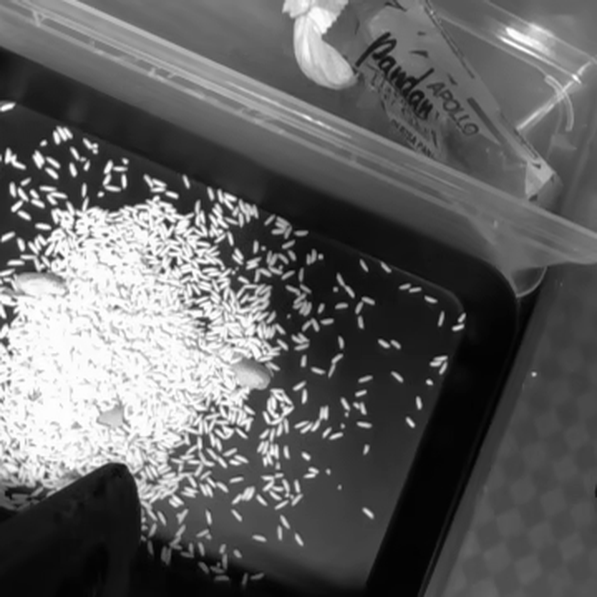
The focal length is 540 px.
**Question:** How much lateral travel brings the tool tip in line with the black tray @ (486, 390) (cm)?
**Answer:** That's 5.8 cm right.

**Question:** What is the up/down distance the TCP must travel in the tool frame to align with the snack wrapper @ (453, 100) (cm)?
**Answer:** Roughly 4.5 cm up.

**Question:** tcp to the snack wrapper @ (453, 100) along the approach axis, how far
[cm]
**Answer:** Roughly 19.2 cm.

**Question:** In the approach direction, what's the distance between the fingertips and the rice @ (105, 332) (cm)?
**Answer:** Approximately 14.2 cm.

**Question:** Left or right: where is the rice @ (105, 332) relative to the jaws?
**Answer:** That's left.

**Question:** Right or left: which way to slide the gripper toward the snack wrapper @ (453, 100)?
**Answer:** Right for the snack wrapper @ (453, 100).

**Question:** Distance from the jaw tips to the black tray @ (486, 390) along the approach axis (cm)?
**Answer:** Around 13.7 cm to go.

